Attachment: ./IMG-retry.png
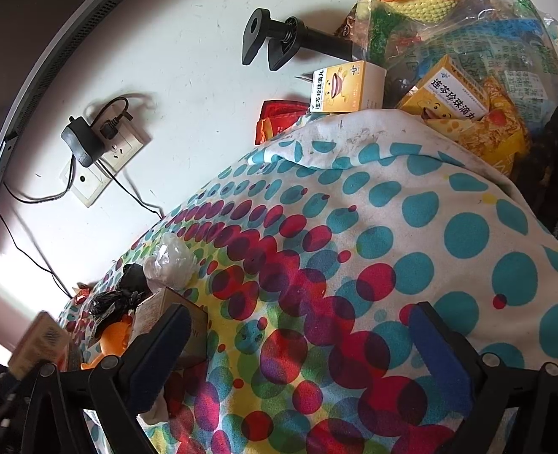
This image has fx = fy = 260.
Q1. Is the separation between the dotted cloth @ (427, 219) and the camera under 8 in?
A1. Yes.

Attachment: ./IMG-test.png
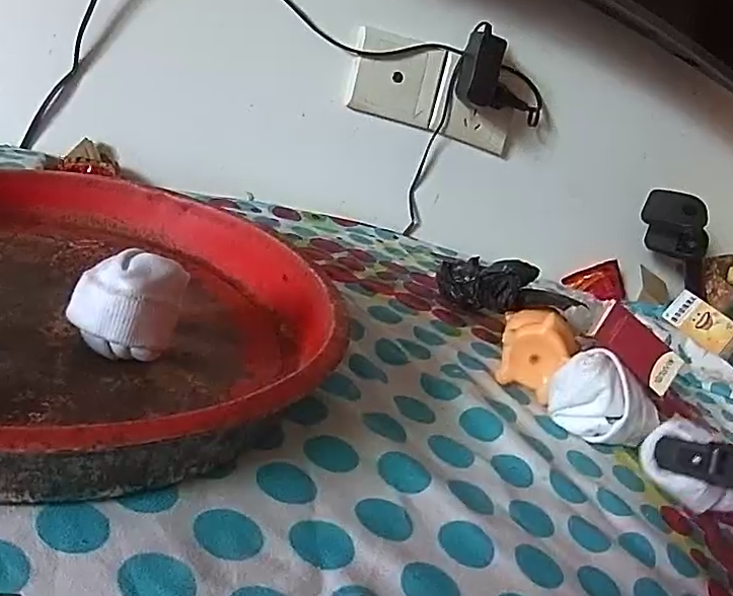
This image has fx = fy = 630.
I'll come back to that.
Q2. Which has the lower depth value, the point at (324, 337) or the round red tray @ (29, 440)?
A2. The round red tray @ (29, 440).

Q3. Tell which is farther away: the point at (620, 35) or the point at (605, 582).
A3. The point at (620, 35).

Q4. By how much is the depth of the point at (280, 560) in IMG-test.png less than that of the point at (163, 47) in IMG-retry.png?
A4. 2.9 in.

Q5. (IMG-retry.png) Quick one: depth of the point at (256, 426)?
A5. About 4.3 in.

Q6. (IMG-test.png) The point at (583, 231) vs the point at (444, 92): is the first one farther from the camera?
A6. Yes.

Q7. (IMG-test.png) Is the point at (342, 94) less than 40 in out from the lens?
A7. Yes.

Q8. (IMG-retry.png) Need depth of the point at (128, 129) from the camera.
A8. About 12.6 in.

